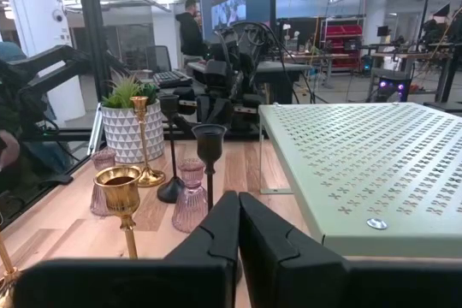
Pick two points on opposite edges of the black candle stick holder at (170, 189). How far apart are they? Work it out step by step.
Actual size ≈ 17.5 cm
Edges: (170, 203), (172, 95)
Apparent size = √((172 - 170)² + (203 - 95)²) = 108 px
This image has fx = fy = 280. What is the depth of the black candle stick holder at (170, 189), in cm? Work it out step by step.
Distance from the camera = focal length × actual size / apparent size = 280 × 17.5 / 108 = 45.4 cm
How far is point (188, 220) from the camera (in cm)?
38.7
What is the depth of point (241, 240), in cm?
8.9
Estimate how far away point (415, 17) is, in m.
3.530
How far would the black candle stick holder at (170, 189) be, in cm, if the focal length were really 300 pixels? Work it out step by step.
Distance from the camera = focal length × actual size / apparent size = 300 × 17.5 / 108 = 48.6 cm
